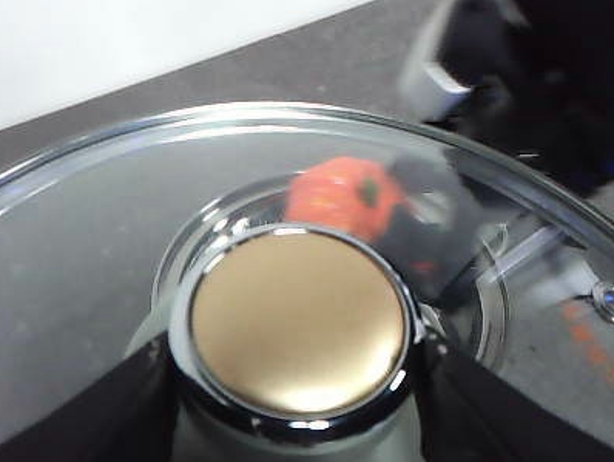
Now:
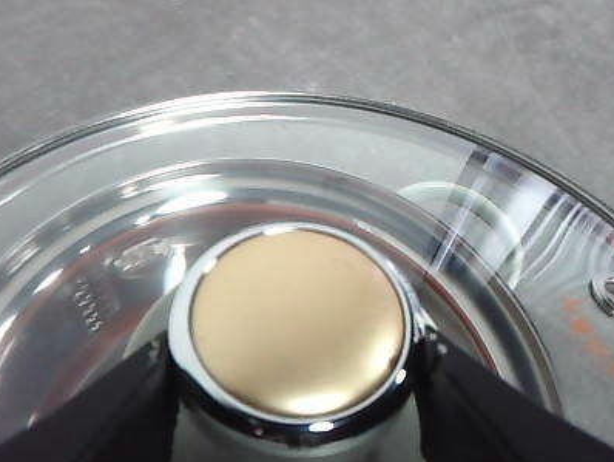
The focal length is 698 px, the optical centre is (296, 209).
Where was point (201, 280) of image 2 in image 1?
moved
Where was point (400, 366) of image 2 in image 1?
moved
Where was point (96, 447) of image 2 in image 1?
on the gripper
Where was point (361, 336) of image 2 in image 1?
moved
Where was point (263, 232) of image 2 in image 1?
moved
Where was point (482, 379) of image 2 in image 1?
on the gripper
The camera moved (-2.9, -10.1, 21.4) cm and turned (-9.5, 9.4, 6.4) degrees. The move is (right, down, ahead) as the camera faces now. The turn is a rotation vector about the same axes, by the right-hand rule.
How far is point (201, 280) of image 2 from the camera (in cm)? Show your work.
Match in image 1: it moved, so can't triangulate
Depth ≈ 12.0 cm
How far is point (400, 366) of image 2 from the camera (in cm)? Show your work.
Match in image 1: it moved, so can't triangulate
Depth ≈ 11.1 cm
